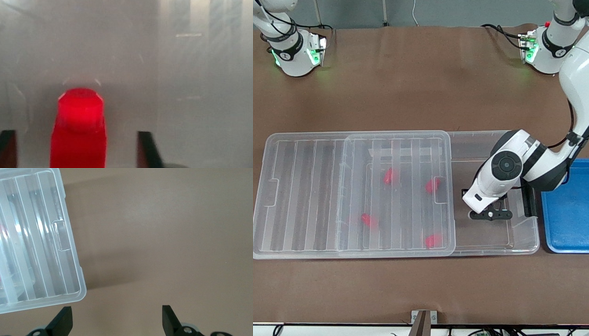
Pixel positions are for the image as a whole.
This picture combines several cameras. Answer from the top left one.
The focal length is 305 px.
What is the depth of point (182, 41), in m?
0.18
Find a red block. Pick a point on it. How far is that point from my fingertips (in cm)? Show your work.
Where the fingertips would meet: at (75, 156), depth ≈ 16.4 cm
Red block: at (77, 151), depth ≈ 15.9 cm
Forward = object depth - fingertip depth = 15.9 - 16.4 = -0.5 cm
Right of the fingertips ≈ 0.1 cm
Down from the fingertips ≈ -0.5 cm
Distance = sqrt(forward^2 + right^2 + down^2) = sqrt((-0.5)^2 + 0.1^2 + (-0.5)^2) = 0.7 cm
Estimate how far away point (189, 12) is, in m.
0.18
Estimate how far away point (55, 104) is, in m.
0.19
